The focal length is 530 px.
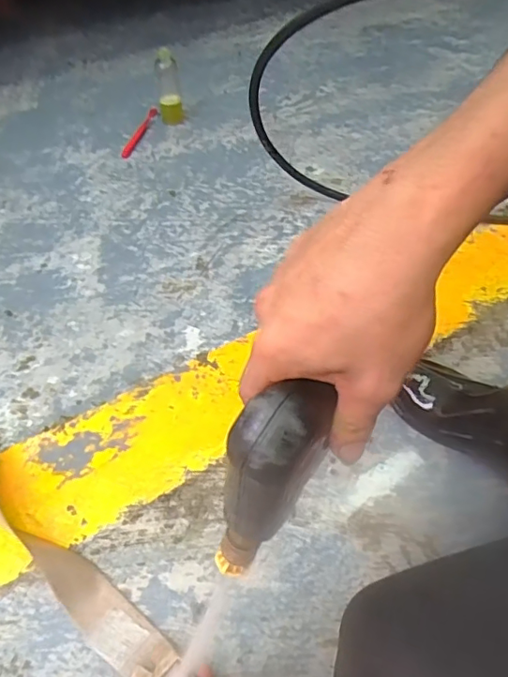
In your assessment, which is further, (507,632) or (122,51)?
(122,51)

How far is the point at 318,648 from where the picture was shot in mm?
518

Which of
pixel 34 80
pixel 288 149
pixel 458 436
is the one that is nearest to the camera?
pixel 458 436

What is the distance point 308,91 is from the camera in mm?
1196

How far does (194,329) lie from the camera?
30.26 inches

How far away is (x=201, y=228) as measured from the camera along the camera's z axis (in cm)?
91.5

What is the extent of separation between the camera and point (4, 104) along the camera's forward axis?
1.151m

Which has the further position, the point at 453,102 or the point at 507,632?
the point at 453,102

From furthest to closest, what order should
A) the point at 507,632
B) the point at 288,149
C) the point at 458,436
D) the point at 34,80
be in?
the point at 34,80 > the point at 288,149 > the point at 458,436 > the point at 507,632

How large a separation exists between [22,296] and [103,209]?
226 mm

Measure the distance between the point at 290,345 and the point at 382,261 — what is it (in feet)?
0.190

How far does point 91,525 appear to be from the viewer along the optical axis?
0.588m

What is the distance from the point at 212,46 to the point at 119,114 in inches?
14.99

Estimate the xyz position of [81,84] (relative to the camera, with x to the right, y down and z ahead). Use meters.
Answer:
(-0.401, -0.588, 1.229)

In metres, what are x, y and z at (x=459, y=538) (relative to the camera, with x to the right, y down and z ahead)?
(0.227, 0.221, 0.585)

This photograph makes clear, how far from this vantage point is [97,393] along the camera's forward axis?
0.701 m

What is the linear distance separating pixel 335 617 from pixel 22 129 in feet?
3.485

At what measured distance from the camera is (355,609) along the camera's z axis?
1.226 ft

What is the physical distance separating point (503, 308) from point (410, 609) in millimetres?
595

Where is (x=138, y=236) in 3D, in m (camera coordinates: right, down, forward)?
(-0.195, -0.171, 0.892)

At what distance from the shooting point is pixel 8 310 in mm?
792

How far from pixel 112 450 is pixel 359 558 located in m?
0.313
